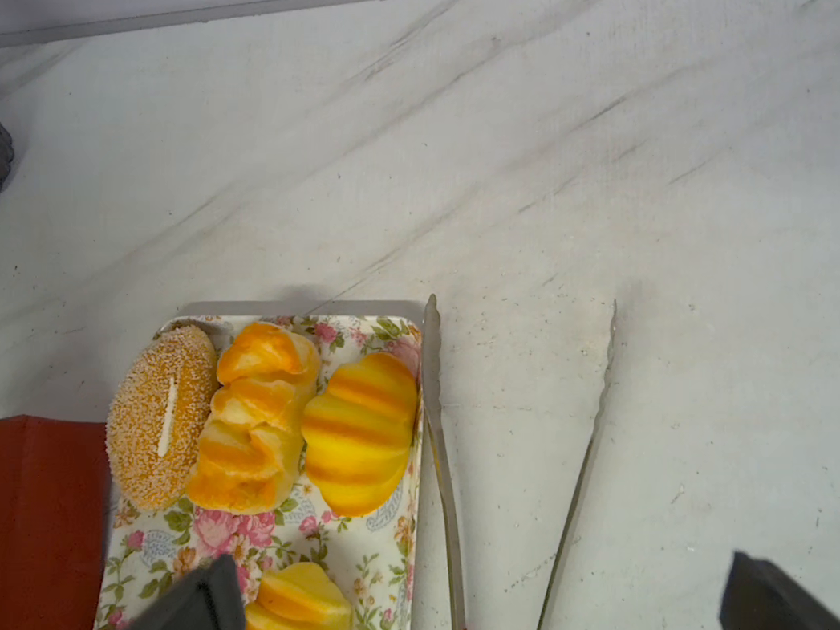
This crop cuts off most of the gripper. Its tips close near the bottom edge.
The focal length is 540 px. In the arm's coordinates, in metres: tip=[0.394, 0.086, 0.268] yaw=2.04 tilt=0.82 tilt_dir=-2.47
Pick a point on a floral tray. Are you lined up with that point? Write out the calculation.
Floral tray: at (160, 542)
Spot straight below the gripper: (563, 519)
Error right in the image ≈ -0.278 m
Error up in the image ≈ -0.019 m
Image right, in the arm's axes = (cos(yaw), sin(yaw)) = (cos(2.04), sin(2.04)) = (-0.452, 0.892)
Image up, in the arm's axes = (-sin(yaw), cos(yaw)) = (-0.892, -0.452)
Move = error right × image right + error up × image up = -0.278 × (-0.452, 0.892) + (-0.019) × (-0.892, -0.452) = (0.143, -0.239) m
Target = tip + move = (0.394, 0.086) + (0.143, -0.239) = (0.537, -0.153) m
Length of the move = √(0.143² + (-0.239)²) = 0.279 m
Lined up (within 0.02 m)? 0.279 ≥ 0.02, so no
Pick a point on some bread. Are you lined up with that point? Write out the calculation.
Bread: at (160, 408)
Spot straight below the gripper: (563, 519)
Error right in the image ≈ -0.251 m
Error up in the image ≈ 0.059 m
Image right, in the arm's axes = (cos(yaw), sin(yaw)) = (cos(2.04), sin(2.04)) = (-0.452, 0.892)
Image up, in the arm's axes = (-sin(yaw), cos(yaw)) = (-0.892, -0.452)
Move = error right × image right + error up × image up = -0.251 × (-0.452, 0.892) + 0.059 × (-0.892, -0.452) = (0.061, -0.251) m
Target = tip + move = (0.394, 0.086) + (0.061, -0.251) = (0.455, -0.165) m
Length of the move = √(0.061² + (-0.251)²) = 0.258 m
Lined up (within 0.02 m)? 0.258 ≥ 0.02, so no
